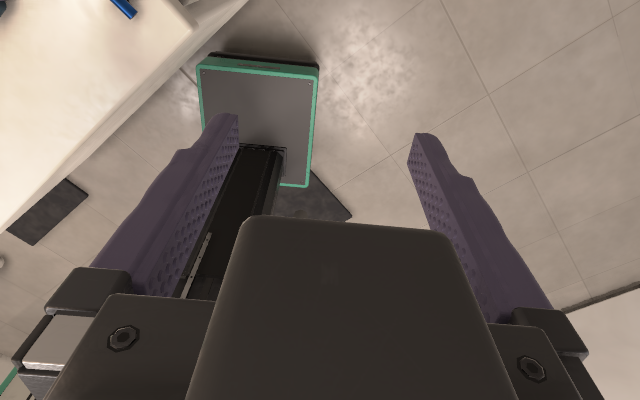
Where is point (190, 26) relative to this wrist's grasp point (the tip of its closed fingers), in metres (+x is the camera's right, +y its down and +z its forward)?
(-0.191, -0.224, 0.346)

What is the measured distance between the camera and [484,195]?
5.524ft

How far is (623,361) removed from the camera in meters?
1.79

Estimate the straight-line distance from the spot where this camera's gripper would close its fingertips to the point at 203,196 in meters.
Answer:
0.07

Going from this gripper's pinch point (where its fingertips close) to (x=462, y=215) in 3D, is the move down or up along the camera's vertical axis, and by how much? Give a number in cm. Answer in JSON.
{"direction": "down", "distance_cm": 3.3}

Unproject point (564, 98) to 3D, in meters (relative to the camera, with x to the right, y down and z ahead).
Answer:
(0.975, -0.405, 1.405)

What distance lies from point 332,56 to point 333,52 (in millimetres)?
15

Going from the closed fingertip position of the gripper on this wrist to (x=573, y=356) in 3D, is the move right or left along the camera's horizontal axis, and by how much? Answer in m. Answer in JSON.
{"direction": "right", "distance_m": 0.051}

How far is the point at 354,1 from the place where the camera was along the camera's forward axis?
1.22m

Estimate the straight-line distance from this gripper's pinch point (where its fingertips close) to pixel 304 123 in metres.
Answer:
1.09

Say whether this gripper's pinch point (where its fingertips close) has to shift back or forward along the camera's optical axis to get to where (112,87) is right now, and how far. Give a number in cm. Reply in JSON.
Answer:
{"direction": "forward", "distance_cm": 39.7}

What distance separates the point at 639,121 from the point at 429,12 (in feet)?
3.34

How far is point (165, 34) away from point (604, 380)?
240.2 cm

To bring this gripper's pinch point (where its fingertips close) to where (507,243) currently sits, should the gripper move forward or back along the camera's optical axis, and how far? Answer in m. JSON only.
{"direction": "back", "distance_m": 0.064}

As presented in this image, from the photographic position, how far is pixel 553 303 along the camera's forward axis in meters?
2.13

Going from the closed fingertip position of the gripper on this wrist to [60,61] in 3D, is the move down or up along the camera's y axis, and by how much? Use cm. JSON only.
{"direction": "up", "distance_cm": 18.4}

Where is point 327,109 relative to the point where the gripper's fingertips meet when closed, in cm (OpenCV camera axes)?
(2.8, -34.4, 128.4)

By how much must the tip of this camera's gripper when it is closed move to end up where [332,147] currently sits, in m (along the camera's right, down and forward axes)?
(0.052, -0.203, 1.384)

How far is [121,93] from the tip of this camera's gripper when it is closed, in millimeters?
535

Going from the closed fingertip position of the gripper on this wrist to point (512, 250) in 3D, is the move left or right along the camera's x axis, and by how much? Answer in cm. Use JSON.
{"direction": "right", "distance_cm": 5.2}
